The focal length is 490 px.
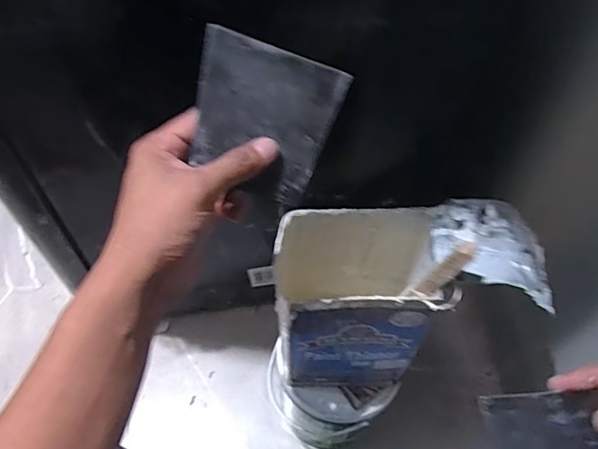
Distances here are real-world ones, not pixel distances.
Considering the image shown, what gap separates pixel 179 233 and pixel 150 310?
0.170 ft

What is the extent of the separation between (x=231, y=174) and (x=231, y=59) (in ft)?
0.265

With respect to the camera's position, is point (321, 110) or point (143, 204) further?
point (321, 110)

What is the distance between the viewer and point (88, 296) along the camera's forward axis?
28.2 cm

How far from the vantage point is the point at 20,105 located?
1.556 ft

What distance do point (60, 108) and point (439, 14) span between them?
491mm

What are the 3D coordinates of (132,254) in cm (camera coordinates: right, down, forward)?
(-9.8, 1.8, 28.7)

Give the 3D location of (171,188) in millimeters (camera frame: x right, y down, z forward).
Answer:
(-77, -22, 292)

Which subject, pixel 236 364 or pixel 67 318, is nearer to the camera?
pixel 67 318

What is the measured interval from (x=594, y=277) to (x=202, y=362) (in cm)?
61.9

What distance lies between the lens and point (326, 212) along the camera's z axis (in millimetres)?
492

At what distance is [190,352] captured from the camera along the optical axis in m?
0.866

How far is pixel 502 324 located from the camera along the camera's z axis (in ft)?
2.880

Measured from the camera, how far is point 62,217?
0.606 meters

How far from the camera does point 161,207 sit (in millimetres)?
292

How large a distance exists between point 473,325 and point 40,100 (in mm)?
767

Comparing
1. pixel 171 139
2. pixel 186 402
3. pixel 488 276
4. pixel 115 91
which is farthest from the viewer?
pixel 186 402

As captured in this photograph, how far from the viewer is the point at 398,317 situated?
473 millimetres

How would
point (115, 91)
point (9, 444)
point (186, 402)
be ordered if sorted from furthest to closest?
point (186, 402) > point (115, 91) > point (9, 444)

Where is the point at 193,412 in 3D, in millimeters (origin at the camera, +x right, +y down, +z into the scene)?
(-175, 313, 808)

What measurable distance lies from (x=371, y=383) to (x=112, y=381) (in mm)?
412

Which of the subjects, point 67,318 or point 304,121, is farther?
point 304,121

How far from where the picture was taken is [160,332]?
2.849 feet
